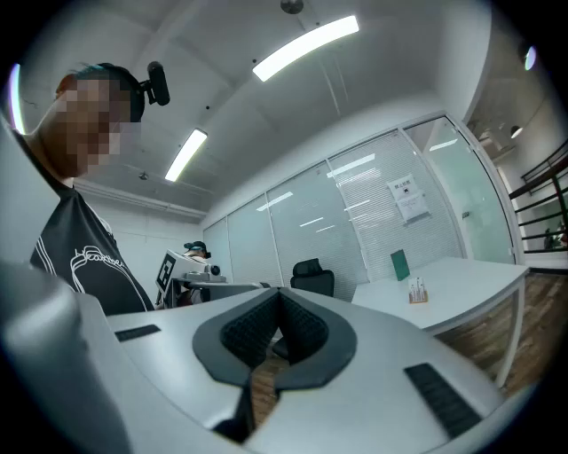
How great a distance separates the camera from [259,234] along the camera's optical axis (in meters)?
2.161

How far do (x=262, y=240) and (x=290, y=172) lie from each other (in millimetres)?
1172

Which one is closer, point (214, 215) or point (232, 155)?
point (232, 155)

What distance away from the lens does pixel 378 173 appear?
1.335 metres

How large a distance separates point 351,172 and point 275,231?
1326 mm

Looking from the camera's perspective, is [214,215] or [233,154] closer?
[233,154]

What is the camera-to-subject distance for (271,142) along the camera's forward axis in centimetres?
240.3

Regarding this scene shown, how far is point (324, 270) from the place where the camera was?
52.53 inches

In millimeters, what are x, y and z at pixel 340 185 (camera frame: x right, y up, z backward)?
(743, 483, -1581)

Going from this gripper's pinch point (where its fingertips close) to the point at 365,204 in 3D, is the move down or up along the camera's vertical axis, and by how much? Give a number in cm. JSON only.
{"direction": "up", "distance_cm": 27.7}

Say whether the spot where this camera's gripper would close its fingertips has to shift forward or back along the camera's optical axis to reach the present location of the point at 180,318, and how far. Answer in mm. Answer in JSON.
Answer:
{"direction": "back", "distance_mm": 54}

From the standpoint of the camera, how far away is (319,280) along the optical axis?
131.8 centimetres

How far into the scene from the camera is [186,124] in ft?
5.990

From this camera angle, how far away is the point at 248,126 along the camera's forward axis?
2.217 m

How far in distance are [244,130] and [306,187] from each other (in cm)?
176.8

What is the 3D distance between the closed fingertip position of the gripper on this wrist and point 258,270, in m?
2.098

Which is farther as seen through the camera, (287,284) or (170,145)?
(170,145)

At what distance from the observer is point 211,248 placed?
2909mm

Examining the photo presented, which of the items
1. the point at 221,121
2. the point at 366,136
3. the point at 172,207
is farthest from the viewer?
the point at 172,207

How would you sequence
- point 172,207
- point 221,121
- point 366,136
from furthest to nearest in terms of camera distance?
1. point 172,207
2. point 221,121
3. point 366,136

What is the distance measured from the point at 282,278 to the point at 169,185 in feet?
11.981

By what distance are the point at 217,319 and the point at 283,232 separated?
1.865 meters

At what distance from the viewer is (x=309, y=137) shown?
76.46 inches

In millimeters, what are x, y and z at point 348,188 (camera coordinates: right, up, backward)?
(822, 437, -1523)

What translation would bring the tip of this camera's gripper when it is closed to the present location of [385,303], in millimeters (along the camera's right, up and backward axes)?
(674, -460, -548)

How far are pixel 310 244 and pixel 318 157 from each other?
4.101ft

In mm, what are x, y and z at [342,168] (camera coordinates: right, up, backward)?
(795, 734, -1597)
